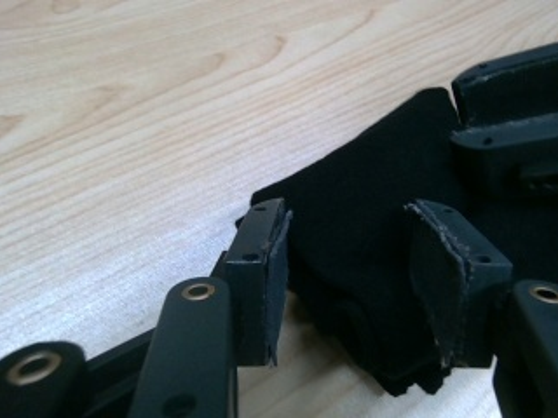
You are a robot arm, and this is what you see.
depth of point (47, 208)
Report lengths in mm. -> approximately 128mm
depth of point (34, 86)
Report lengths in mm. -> approximately 152mm
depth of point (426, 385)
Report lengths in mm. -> approximately 105mm
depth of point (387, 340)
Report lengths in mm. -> approximately 85mm
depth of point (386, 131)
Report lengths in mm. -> approximately 112mm
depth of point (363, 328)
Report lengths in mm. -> approximately 88mm
